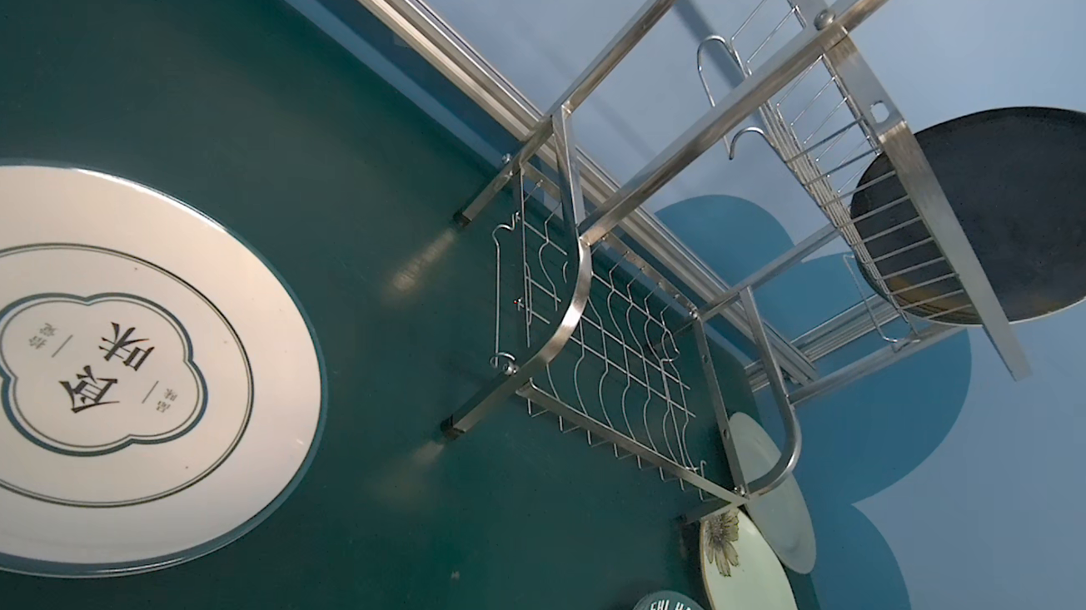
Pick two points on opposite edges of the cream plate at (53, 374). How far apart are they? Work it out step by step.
Actual span ≈ 18.4 cm
Edges: (17, 569), (87, 171)
Span in the image = √((87 − 17)² + (569 − 171)²) = 404 px
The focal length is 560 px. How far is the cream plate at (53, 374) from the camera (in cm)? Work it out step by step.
Distance = focal length × actual span / span in the image = 560 × 18.4 / 404 = 25.5 cm
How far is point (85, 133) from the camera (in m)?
0.312
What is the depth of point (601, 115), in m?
0.632
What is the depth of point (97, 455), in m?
0.249
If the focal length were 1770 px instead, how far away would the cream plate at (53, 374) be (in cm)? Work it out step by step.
Distance = focal length × actual span / span in the image = 1770 × 18.4 / 404 = 80.6 cm
